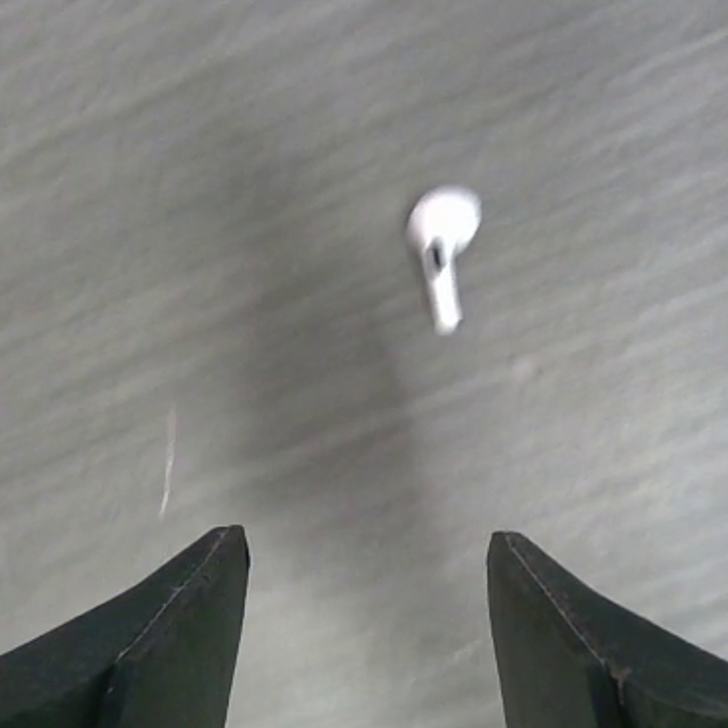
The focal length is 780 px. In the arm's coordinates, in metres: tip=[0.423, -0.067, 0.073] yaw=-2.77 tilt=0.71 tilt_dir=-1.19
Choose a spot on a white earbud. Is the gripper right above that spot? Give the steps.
White earbud: pixel (446, 218)
Going straight down, the gripper lands at: (371, 484)
Error right in the picture ≈ 0.019 m
Error up in the picture ≈ 0.068 m
Picture right, in the arm's axes = (cos(yaw), sin(yaw)) = (cos(-2.77), sin(-2.77)) = (-0.932, -0.363)
Picture up, in the arm's axes = (-sin(yaw), cos(yaw)) = (0.363, -0.932)
Move = error right × picture right + error up × picture up = 0.019 × (-0.932, -0.363) + 0.068 × (0.363, -0.932) = (0.007, -0.070) m
Goal = tip + move = (0.423, -0.067) + (0.007, -0.070) = (0.430, -0.137) m
Length of the move = √(0.007² + (-0.070)²) = 0.070 m
Lined up (within 0.02 m)? 0.070 ≥ 0.02, so no
